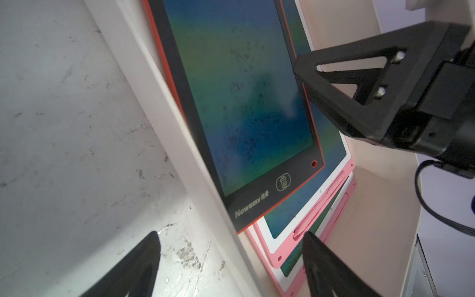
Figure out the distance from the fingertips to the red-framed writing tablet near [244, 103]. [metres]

~0.084 m

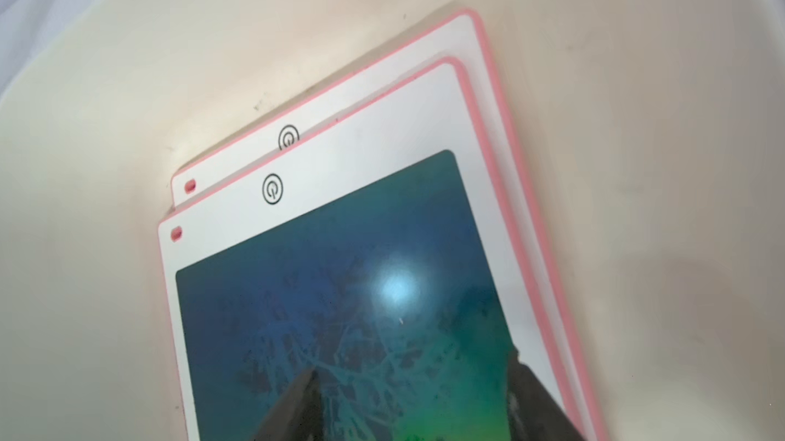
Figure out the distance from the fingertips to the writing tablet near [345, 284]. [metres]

~0.073 m

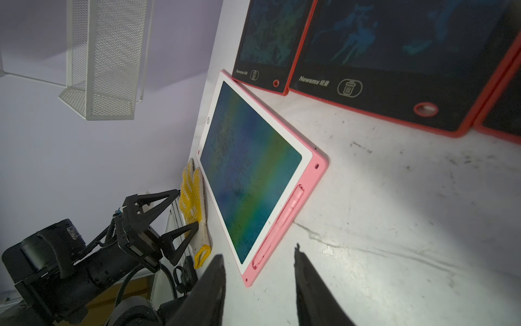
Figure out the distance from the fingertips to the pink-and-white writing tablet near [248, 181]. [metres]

~0.160 m

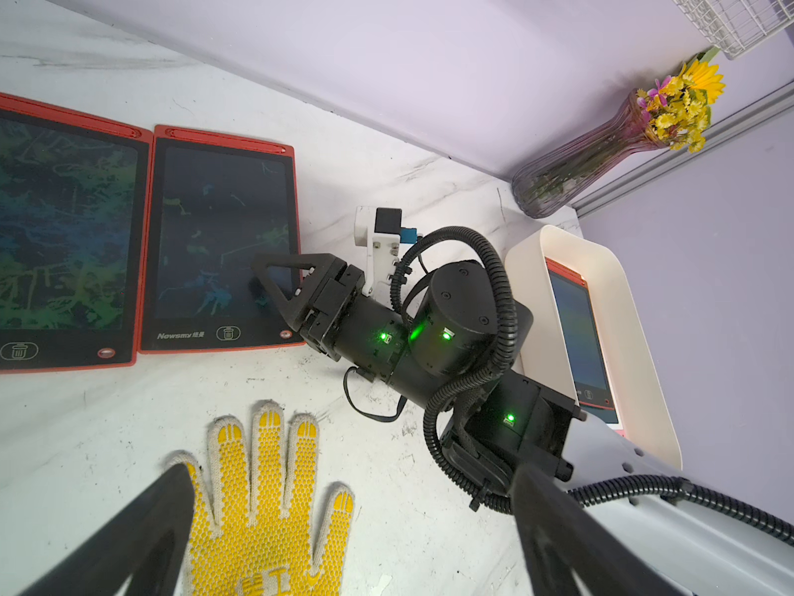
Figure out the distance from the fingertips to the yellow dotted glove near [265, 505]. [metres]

~0.238 m

